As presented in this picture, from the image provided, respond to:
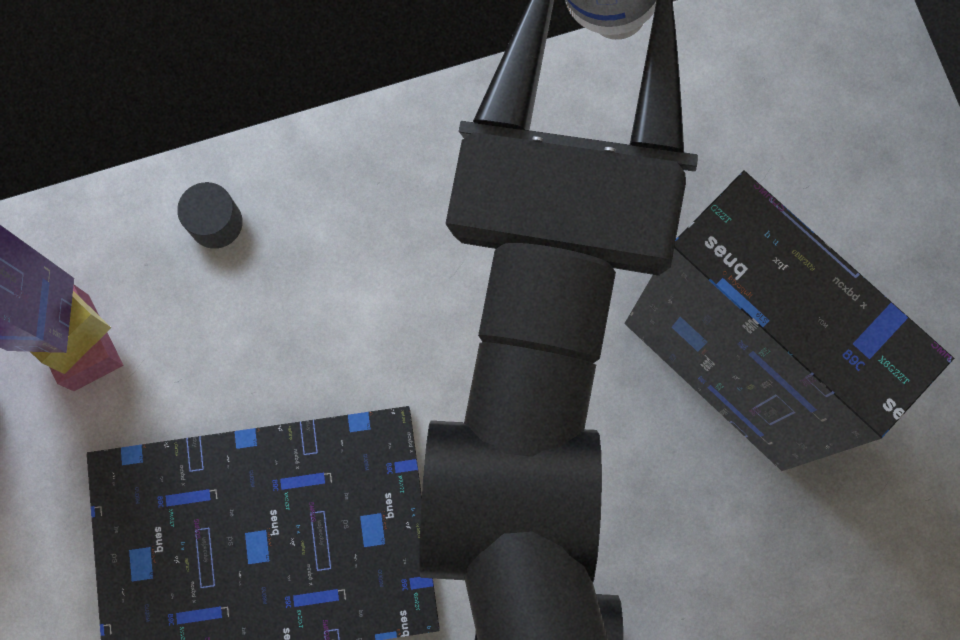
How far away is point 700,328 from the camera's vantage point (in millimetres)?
715

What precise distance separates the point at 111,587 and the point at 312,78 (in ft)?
2.595

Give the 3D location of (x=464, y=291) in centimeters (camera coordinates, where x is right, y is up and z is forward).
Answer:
(-1.1, 2.0, 85.2)

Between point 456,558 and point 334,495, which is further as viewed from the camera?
point 334,495

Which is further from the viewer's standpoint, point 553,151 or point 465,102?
point 465,102

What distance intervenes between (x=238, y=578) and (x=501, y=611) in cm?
34.6

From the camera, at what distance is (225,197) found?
83.1 cm

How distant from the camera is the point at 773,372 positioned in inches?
26.50

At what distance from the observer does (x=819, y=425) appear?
0.683 meters

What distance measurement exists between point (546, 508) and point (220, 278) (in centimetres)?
42.0

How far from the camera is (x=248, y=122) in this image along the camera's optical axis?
1494 millimetres

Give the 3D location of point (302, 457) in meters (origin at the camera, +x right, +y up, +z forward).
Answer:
(-0.122, -0.094, 0.814)

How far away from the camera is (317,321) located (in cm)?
84.8

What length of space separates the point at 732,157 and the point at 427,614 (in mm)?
394

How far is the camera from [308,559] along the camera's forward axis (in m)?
0.800

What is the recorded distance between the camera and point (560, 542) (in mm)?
513

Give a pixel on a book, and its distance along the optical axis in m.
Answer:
[263, 534], 0.803 m

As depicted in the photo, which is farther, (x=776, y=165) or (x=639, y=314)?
(x=776, y=165)
